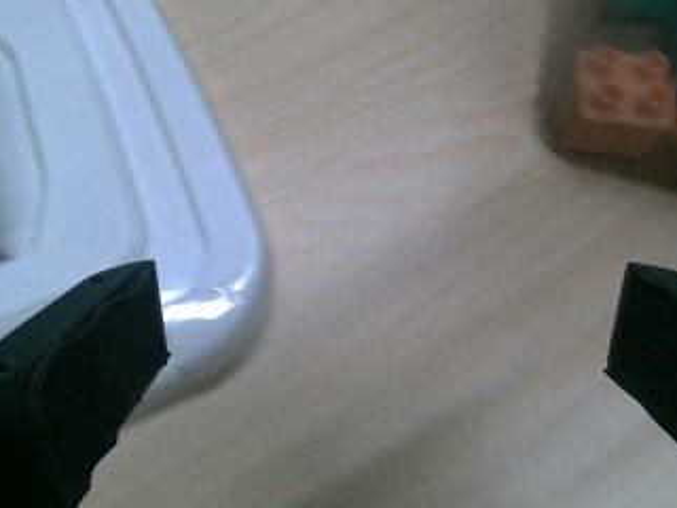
The picture puts the orange block @ <623, 96> at a depth of 16.9cm.
Seen from the camera, of the surface at <147, 123> and the surface at <426, 339> the further one is the surface at <147, 123>.
Going straight from the orange block @ <623, 96> to the surface at <411, 441> covers 14.6cm.
From the lens, the surface at <534, 147> is about 18.5cm away.
Measured from the camera, the surface at <197, 168> is 16.9cm away.
Measured from the camera, the surface at <199, 454> is 13.2cm away.
Comparing the surface at <53, 47> with the surface at <411, 441>, the object at greater depth is the surface at <53, 47>.
